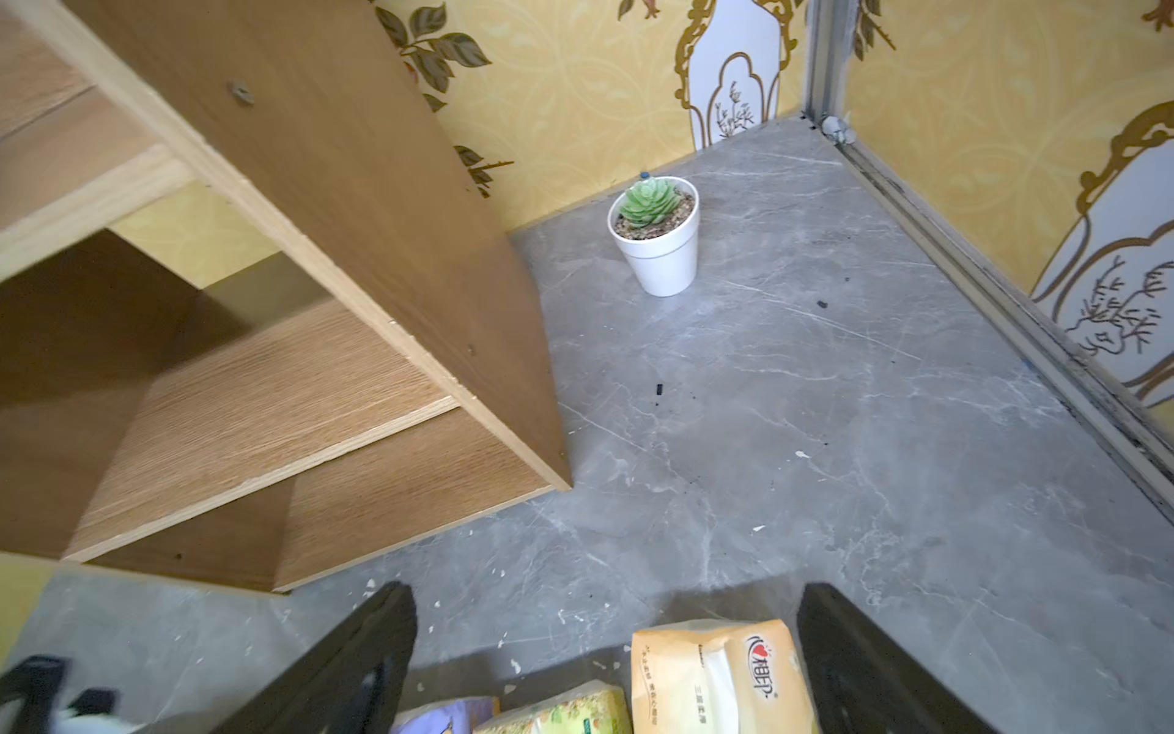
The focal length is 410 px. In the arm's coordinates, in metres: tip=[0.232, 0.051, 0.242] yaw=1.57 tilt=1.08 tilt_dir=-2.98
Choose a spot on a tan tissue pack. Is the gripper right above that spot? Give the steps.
Tan tissue pack: at (715, 674)
Spot straight below the gripper: (690, 642)
Offset right in the image: about 0.013 m
Offset up in the image: about -0.015 m
Image right, in the arm's axes = (cos(yaw), sin(yaw)) = (cos(1.57), sin(1.57)) = (0.001, 1.000)
Image up, in the arm's axes = (-sin(yaw), cos(yaw)) = (-1.000, 0.001)
Move = offset right * image right + offset up * image up = 0.013 * (0.001, 1.000) + (-0.015) * (-1.000, 0.001) = (0.015, 0.013) m
Goal = tip + move = (0.232, 0.051) + (0.015, 0.013) = (0.247, 0.064) m
Distance to move = sqrt(0.015^2 + 0.013^2) = 0.01985 m
Lined up (within 0.02 m)? 0.01985 < 0.02, so yes
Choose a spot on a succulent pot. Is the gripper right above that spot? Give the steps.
Succulent pot: at (662, 258)
Spot straight below the gripper: (690, 642)
Offset right in the image: about 0.008 m (measured parallel to the ground, though from here the point appears left of the landing spot)
Offset up in the image: about 0.303 m
Image right, in the arm's axes = (cos(yaw), sin(yaw)) = (cos(1.57), sin(1.57)) = (0.001, 1.000)
Image up, in the arm's axes = (-sin(yaw), cos(yaw)) = (-1.000, 0.001)
Move = offset right * image right + offset up * image up = 0.008 * (0.001, 1.000) + 0.303 * (-1.000, 0.001) = (-0.303, 0.008) m
Goal = tip + move = (0.232, 0.051) + (-0.303, 0.008) = (-0.071, 0.059) m
Distance to move = sqrt((-0.303)^2 + 0.008^2) = 0.303 m
Lined up (within 0.02 m)? 0.303 >= 0.02, so no
